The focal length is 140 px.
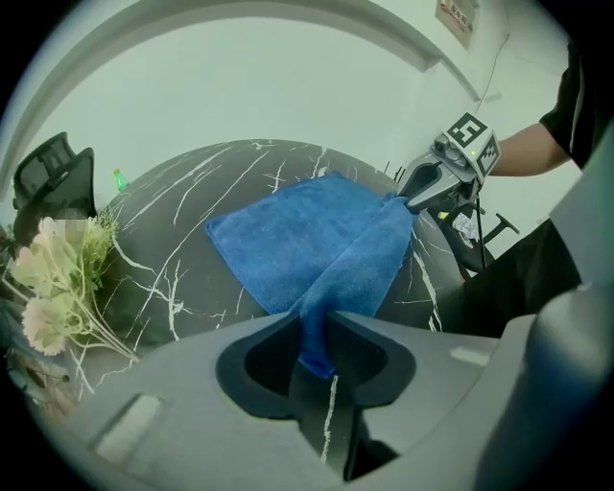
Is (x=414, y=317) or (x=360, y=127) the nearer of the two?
(x=414, y=317)

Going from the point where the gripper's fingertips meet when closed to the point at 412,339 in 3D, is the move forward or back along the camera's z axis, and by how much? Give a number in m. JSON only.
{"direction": "back", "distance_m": 0.053}

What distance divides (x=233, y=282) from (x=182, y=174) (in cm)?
33.2

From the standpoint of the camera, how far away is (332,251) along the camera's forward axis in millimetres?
172

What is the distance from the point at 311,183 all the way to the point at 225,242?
0.190 metres

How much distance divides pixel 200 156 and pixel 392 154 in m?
1.278

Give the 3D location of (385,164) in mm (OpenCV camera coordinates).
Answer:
(630, -651, 1043)

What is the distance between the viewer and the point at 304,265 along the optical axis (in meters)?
0.155

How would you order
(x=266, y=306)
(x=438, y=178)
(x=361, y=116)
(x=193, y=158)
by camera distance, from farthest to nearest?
(x=361, y=116) → (x=193, y=158) → (x=438, y=178) → (x=266, y=306)

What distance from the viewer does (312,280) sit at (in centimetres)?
14.5

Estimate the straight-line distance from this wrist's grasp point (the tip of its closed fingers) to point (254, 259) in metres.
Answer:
0.086

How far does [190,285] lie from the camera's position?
0.401 ft

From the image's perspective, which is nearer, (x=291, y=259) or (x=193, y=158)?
(x=291, y=259)

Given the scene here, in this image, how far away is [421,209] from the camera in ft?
0.676

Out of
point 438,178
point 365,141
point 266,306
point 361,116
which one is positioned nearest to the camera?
point 266,306

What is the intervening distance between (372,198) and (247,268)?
259 millimetres

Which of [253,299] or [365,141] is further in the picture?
[365,141]

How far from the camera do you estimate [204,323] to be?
104mm

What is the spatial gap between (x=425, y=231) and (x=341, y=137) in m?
0.885

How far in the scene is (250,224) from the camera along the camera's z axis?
0.595 feet

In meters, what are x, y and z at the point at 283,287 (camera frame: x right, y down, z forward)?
(-0.026, 0.044, 0.136)

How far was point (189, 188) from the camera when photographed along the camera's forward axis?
0.226m

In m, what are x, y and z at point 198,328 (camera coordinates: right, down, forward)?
(-0.100, 0.078, 0.099)

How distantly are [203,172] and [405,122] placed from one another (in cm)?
129.9

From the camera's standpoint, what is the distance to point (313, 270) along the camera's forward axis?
0.499 ft

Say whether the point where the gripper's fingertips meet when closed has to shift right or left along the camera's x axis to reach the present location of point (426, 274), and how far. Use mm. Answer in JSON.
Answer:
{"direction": "right", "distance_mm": 158}

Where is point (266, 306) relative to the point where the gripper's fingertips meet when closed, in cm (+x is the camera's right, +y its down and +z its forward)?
(-4.8, 0.5, 1.3)
